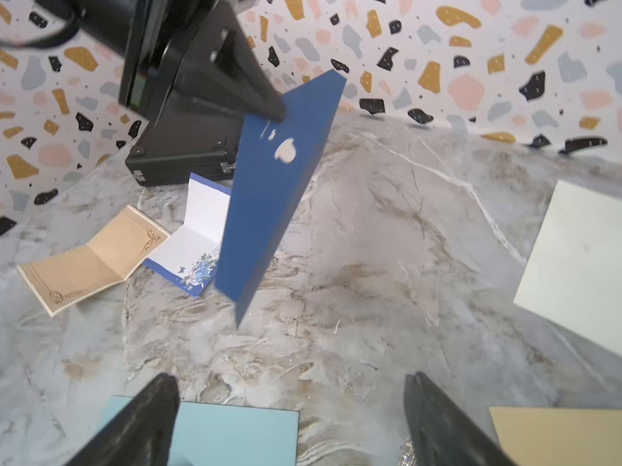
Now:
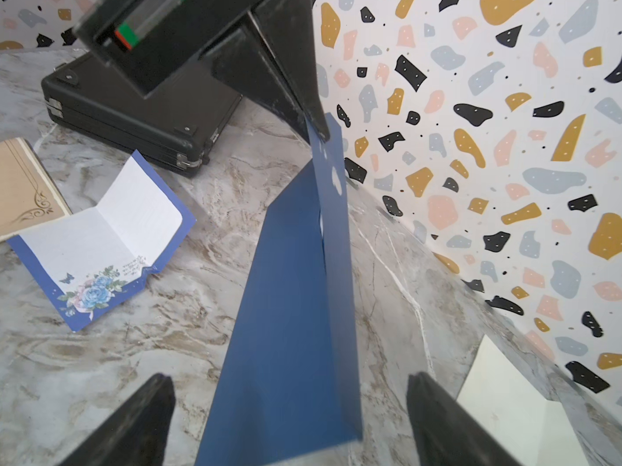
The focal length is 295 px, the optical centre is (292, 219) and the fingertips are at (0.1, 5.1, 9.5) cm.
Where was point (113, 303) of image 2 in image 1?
[213, 273]
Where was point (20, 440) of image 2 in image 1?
[187, 363]
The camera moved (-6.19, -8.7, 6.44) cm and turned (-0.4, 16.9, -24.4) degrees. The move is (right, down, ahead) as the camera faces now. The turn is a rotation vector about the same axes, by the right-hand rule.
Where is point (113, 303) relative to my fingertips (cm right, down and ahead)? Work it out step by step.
In image 1: (213, 273)
Lens distortion: small
Corrected for the turn = (213, 273) rotated by (0.4, -16.9, 24.4) degrees = (93, 216)
Disparity in y = 216 - 303 = -87 px
Pixels from centre = 216 - 219 = -3 px
Depth = (focal length × move down - pixels from centre × move ahead) / disparity = (295 × (-8.7) - (-3) × 6.44) / (-87) = (-2566.5 - (-19.32)) / (-87) = -2547.18 / (-87) = 29.3 cm
Right of the camera ≈ -17.7 cm
Down from the camera ≈ 7.7 cm
From the fingertips = (right, down, depth) - fingertips = (-17.7, 7.7, 29.3) - (0.1, 5.1, 9.5) = (-17.8, 2.6, 19.8) cm
Between the fingers? no
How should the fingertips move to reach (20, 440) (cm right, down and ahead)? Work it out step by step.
In image 1: (187, 363)
Lens distortion: small
Corrected for the turn = (187, 363) rotated by (0.4, -16.9, 24.4) degrees = (12, 302)
Disparity in y = 302 - 440 = -138 px
Pixels from centre = 302 - 219 = 83 px
Depth = (focal length × move down - pixels from centre × move ahead) / disparity = (295 × (-8.7) - 83 × 6.44) / (-138) = (-2566.5 - 534.52) / (-138) = -3101.02 / (-138) = 22.5 cm
Right of the camera ≈ -20.8 cm
Down from the camera ≈ 15.8 cm
From the fingertips = (right, down, depth) - fingertips = (-20.8, 15.8, 22.5) - (0.1, 5.1, 9.5) = (-20.9, 10.7, 13.0) cm
Between the fingers? no
